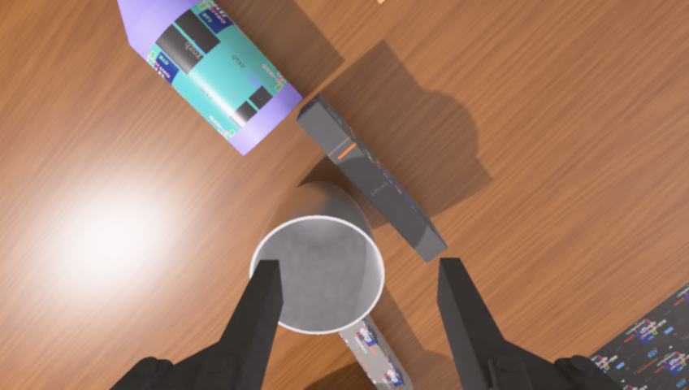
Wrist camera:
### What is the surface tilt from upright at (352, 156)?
90°

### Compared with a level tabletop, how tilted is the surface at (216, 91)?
8°

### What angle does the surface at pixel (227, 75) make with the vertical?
74°

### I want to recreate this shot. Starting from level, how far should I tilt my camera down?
71°

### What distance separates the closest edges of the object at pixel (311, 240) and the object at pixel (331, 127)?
0.01m

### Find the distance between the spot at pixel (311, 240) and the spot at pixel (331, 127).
0.13m

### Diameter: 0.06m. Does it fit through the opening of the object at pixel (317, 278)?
Yes

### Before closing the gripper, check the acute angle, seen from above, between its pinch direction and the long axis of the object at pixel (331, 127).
50°

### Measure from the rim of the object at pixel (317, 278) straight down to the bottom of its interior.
0.11m

